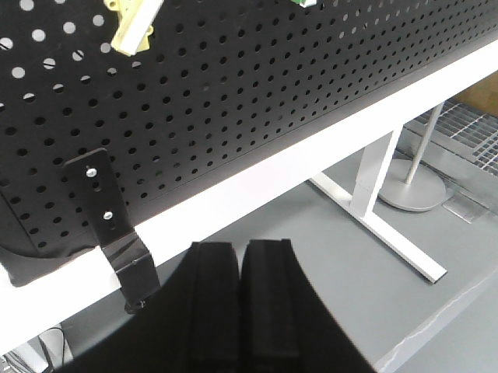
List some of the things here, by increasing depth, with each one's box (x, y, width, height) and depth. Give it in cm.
- yellow and white object: [104, 0, 59, 56]; 20.8 cm
- black metal bracket: [64, 148, 96, 165]; 26.5 cm
- round gray metal base: [379, 159, 67, 52]; 148.0 cm

